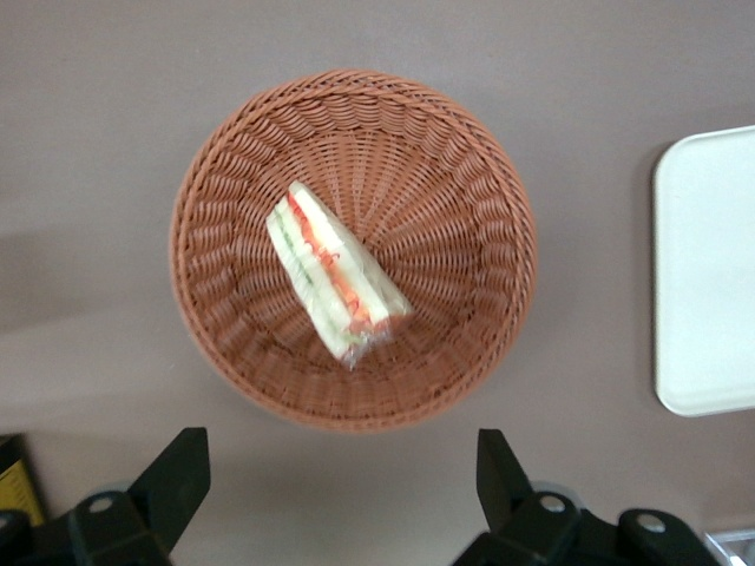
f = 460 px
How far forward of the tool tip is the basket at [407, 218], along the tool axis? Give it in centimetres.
24.6 cm.
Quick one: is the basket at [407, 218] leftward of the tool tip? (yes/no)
No.
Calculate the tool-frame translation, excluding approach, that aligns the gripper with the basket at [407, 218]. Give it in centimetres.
Right 3.7 cm, up 7.3 cm.
